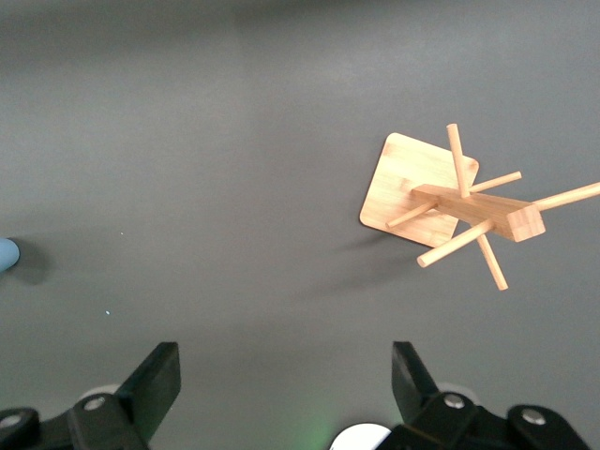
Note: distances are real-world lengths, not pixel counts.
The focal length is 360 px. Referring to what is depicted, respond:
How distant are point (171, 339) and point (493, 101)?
2.339 ft

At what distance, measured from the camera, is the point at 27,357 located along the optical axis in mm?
704

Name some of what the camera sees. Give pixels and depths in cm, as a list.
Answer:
- wooden peg stand [450,202]: 42.6 cm

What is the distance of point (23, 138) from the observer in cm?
64.0

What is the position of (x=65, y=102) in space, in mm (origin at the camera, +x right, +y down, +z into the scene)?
(-414, -216, 627)

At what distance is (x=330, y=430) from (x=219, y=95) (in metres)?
0.656

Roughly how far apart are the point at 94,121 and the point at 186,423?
595 mm

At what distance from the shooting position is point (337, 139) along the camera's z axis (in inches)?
24.33

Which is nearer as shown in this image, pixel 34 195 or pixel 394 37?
pixel 394 37

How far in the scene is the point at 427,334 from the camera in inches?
26.15

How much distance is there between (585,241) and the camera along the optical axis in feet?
2.054

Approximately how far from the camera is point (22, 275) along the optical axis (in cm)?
67.9

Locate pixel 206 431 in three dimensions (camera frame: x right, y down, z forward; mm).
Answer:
(-189, 407, 712)

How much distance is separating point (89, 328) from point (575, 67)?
38.24 inches

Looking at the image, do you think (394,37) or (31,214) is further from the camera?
(31,214)

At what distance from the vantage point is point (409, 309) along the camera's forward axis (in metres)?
0.659

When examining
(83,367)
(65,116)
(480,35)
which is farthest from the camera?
(83,367)

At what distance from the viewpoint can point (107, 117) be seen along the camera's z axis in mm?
628
